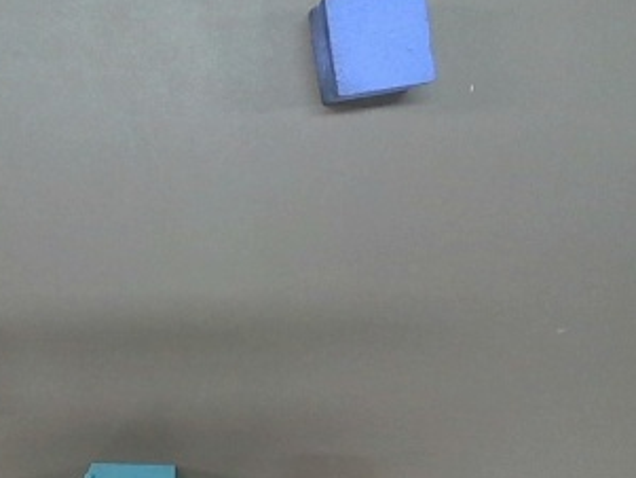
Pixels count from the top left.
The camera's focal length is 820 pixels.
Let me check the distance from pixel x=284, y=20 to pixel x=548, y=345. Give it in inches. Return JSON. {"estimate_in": 11.3}
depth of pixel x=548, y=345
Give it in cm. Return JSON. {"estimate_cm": 59.1}
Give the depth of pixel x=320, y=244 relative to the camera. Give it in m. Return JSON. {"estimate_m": 0.558}
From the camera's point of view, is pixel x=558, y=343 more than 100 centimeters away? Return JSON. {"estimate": false}
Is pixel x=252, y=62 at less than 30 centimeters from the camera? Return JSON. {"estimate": false}
